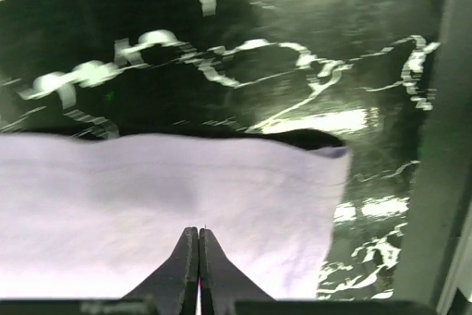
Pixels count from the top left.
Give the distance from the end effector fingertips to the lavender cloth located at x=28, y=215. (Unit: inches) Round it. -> 3 inches
